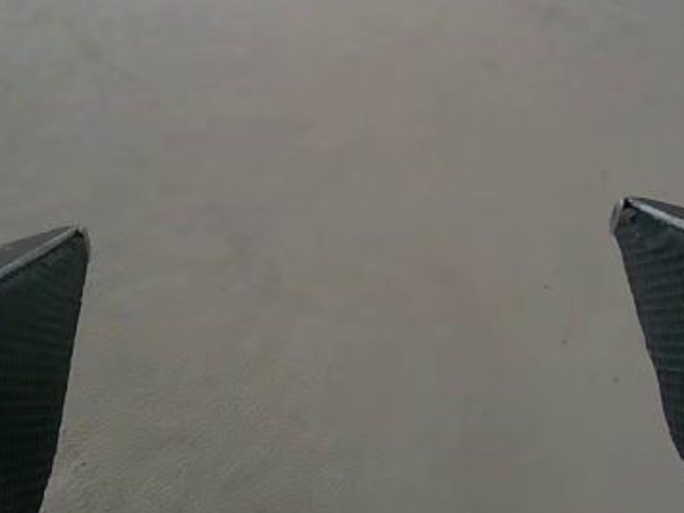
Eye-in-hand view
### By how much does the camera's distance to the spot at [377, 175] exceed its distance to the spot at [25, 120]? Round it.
2 centimeters

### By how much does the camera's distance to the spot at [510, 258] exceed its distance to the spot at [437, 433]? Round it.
3 centimeters

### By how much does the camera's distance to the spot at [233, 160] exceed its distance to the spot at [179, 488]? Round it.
4 centimeters

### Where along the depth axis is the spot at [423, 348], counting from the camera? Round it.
13 centimeters

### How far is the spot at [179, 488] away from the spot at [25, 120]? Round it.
7 centimeters

